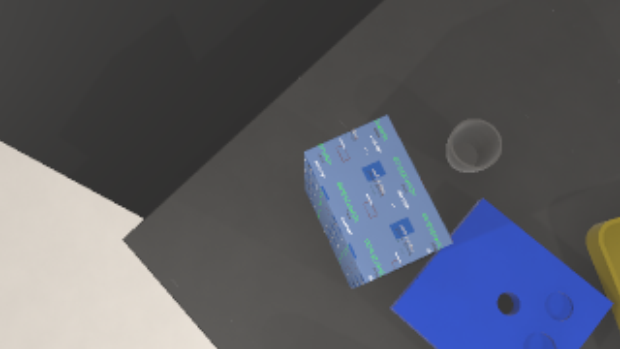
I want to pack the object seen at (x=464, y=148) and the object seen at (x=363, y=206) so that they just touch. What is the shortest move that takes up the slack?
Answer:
81 mm
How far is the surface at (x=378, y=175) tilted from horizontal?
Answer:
0°
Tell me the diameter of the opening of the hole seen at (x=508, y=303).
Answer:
26 mm
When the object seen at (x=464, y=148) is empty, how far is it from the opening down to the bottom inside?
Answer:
65 mm
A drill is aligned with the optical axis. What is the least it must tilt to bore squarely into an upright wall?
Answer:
79°
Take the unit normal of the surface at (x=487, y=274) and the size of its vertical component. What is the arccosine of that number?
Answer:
0°
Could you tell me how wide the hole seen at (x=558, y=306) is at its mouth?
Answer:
32 mm
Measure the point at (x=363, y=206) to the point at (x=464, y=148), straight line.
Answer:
276 mm
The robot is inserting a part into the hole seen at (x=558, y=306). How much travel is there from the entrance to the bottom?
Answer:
6 mm
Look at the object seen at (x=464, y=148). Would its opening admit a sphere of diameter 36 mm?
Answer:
Yep
